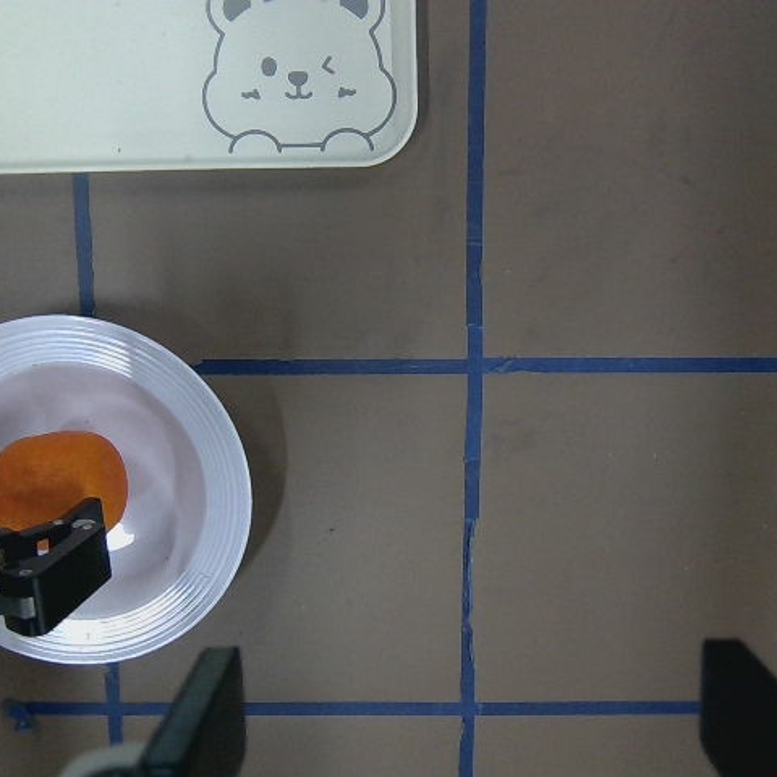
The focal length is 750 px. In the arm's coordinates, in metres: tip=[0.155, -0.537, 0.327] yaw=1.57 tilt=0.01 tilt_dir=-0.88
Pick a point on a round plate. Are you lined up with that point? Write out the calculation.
Round plate: pixel (46, 373)
Where the gripper would land: (436, 427)
Error right in the image ≈ -0.240 m
Error up in the image ≈ 0.040 m
Image right, in the arm's axes = (cos(yaw), sin(yaw)) = (cos(1.57), sin(1.57)) = (0.001, 1.000)
Image up, in the arm's axes = (-sin(yaw), cos(yaw)) = (-1.000, 0.001)
Move = error right * image right + error up * image up = -0.240 * (0.001, 1.000) + 0.040 * (-1.000, 0.001) = (-0.040, -0.240) m
Goal = tip + move = (0.155, -0.537) + (-0.040, -0.240) = (0.115, -0.777) m
Length of the move = sqrt((-0.040)^2 + (-0.240)^2) = 0.243 m
Lined up (within 0.02 m)? 0.243 >= 0.02, so no
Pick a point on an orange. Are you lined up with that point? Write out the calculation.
Orange: pixel (39, 478)
Where the gripper would land: (436, 427)
Error right in the image ≈ -0.232 m
Error up in the image ≈ -0.019 m
Image right, in the arm's axes = (cos(yaw), sin(yaw)) = (cos(1.57), sin(1.57)) = (0.001, 1.000)
Image up, in the arm's axes = (-sin(yaw), cos(yaw)) = (-1.000, 0.001)
Move = error right * image right + error up * image up = -0.232 * (0.001, 1.000) + (-0.019) * (-1.000, 0.001) = (0.019, -0.232) m
Goal = tip + move = (0.155, -0.537) + (0.019, -0.232) = (0.174, -0.769) m
Length of the move = sqrt(0.019^2 + (-0.232)^2) = 0.233 m
Lined up (within 0.02 m)? 0.233 >= 0.02, so no
